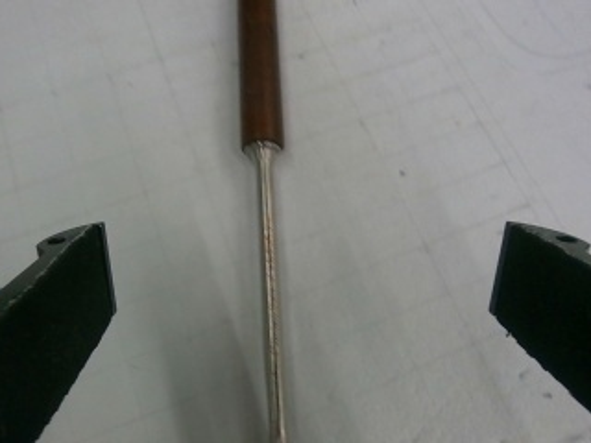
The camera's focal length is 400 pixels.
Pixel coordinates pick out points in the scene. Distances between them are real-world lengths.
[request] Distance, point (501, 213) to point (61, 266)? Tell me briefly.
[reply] About 15.6 centimeters apart.
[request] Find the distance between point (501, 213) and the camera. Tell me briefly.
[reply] About 16.5 centimeters.
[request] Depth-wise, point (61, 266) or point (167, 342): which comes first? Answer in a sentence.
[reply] Point (61, 266) is in front.
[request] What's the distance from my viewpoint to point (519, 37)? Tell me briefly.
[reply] 19.2 centimeters from the camera.
